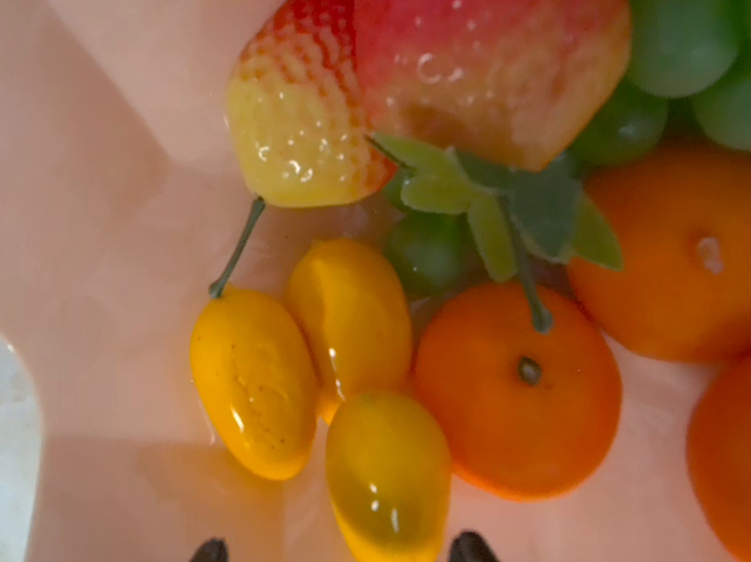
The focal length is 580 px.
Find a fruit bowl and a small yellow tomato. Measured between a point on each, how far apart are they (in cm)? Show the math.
Fruit bowl: at (39, 166), depth ≈ 11.7 cm
Small yellow tomato: at (387, 447), depth ≈ 10.6 cm
Difference in the image plane ≈ 8.6 cm
Depth difference = 11.7 - 10.6 = 1.1 cm
Total distance = √(difference in the image plane² + depth difference²) = √(8.6² + 1.1²) = 8.7 cm
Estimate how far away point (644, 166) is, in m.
0.110
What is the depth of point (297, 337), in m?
0.120
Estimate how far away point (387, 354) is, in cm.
12.1
